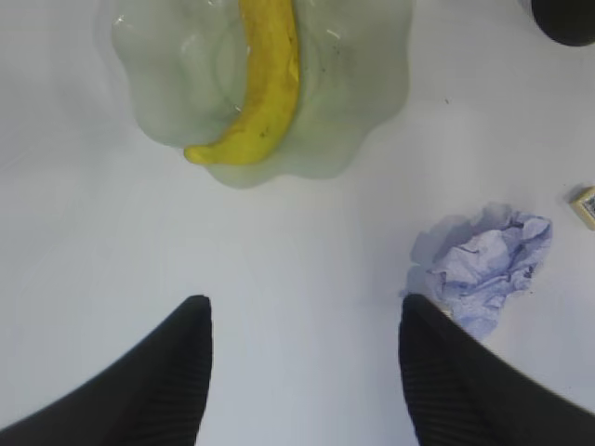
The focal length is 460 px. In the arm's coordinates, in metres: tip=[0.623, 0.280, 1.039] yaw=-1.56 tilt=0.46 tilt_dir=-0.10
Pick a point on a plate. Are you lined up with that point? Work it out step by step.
Plate: at (180, 48)
Where the gripper would land: (284, 274)
Gap right in the image ≈ -0.087 m
Gap up in the image ≈ 0.183 m
Image right, in the arm's axes = (cos(yaw), sin(yaw)) = (cos(-1.56), sin(-1.56)) = (0.011, -1.000)
Image up, in the arm's axes = (-sin(yaw), cos(yaw)) = (1.000, 0.011)
Move = gap right × image right + gap up × image up = -0.087 × (0.011, -1.000) + 0.183 × (1.000, 0.011) = (0.182, 0.089) m
Target = tip + move = (0.623, 0.280) + (0.182, 0.089) = (0.805, 0.369) m
Distance to move = √(0.182² + 0.089²) = 0.203 m
Lined up (within 0.02 m)? 0.203 ≥ 0.02, so no
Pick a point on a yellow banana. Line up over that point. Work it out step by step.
Yellow banana: at (261, 125)
Where the gripper would land: (284, 274)
Gap right in the image ≈ -0.020 m
Gap up in the image ≈ 0.111 m
Image right, in the arm's axes = (cos(yaw), sin(yaw)) = (cos(-1.56), sin(-1.56)) = (0.011, -1.000)
Image up, in the arm's axes = (-sin(yaw), cos(yaw)) = (1.000, 0.011)
Move = gap right × image right + gap up × image up = -0.020 × (0.011, -1.000) + 0.111 × (1.000, 0.011) = (0.111, 0.021) m
Target = tip + move = (0.623, 0.280) + (0.111, 0.021) = (0.734, 0.301) m
Distance to move = √(0.111² + 0.021²) = 0.113 m
Lined up to begin with (within 0.02 m)? 0.113 ≥ 0.02, so no
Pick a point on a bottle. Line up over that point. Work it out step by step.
Bottle: at (567, 20)
Where the gripper would land: (284, 274)
Gap right in the image ≈ 0.230 m
Gap up in the image ≈ 0.211 m
Image right, in the arm's axes = (cos(yaw), sin(yaw)) = (cos(-1.56), sin(-1.56)) = (0.011, -1.000)
Image up, in the arm's axes = (-sin(yaw), cos(yaw)) = (1.000, 0.011)
Move = gap right × image right + gap up × image up = 0.230 × (0.011, -1.000) + 0.211 × (1.000, 0.011) = (0.214, -0.228) m
Target = tip + move = (0.623, 0.280) + (0.214, -0.228) = (0.837, 0.052) m
Distance to move = √(0.214² + (-0.228)²) = 0.313 m
Lined up to begin with (within 0.02 m)? 0.313 ≥ 0.02, so no
